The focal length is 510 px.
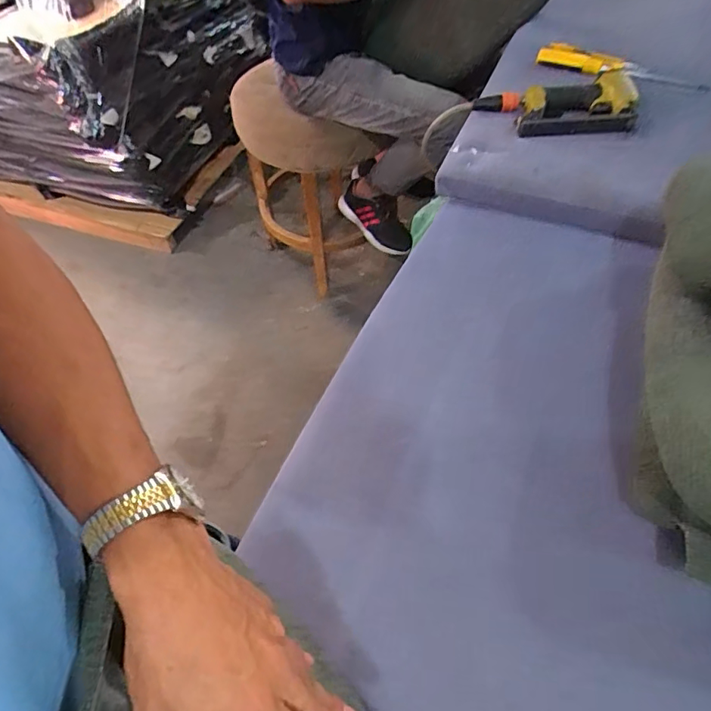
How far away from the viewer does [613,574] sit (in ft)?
1.542

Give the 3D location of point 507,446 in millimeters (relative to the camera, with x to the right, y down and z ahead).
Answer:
(165, 98, 550)

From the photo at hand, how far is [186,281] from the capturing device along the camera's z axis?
1.810m

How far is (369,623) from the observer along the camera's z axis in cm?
46.6

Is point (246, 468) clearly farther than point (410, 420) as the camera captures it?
Yes

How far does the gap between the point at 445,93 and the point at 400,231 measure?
1.318 ft

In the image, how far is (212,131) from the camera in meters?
1.931

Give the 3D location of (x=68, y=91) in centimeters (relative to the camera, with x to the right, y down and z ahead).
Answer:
(-84.5, -77.8, 149.9)

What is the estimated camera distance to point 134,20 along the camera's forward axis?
163.5cm

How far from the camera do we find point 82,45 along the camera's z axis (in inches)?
59.49

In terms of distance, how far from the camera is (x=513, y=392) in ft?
1.902

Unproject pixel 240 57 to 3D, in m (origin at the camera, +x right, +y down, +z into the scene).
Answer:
(-0.449, -1.158, 1.982)

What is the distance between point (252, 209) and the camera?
2044 millimetres

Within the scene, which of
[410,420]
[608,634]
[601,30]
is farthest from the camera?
[601,30]

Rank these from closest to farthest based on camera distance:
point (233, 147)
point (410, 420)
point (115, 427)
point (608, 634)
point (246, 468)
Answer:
point (115, 427), point (608, 634), point (410, 420), point (246, 468), point (233, 147)

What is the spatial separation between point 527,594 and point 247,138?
4.171 ft

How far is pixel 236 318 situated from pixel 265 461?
56.9cm

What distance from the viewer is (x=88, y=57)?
1524 mm

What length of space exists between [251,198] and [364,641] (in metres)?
1.883

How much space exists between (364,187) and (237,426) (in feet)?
2.521

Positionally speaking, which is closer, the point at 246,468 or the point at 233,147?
the point at 246,468

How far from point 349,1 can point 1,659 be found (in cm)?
120.1

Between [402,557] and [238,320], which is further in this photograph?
[238,320]
